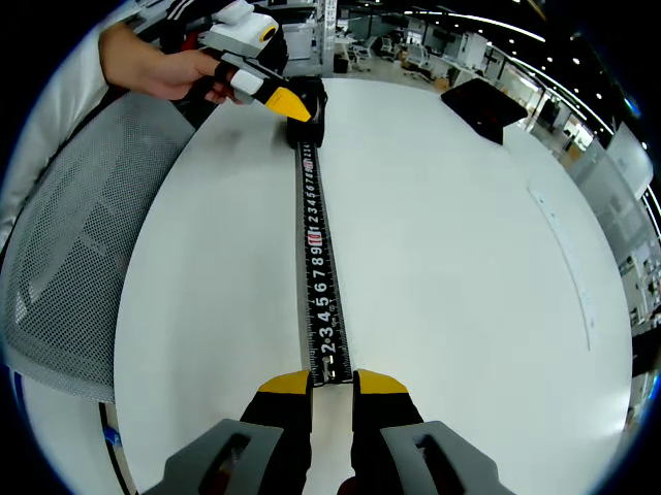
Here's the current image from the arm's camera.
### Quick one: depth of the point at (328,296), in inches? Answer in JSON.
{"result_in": 5.7}

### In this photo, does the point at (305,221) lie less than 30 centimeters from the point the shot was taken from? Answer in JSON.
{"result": true}

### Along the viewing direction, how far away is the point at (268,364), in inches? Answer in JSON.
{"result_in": 5.2}

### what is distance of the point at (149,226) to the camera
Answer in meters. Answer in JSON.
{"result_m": 0.180}

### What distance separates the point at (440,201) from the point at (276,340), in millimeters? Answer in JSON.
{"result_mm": 209}

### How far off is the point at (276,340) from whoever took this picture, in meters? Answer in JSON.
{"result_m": 0.139}

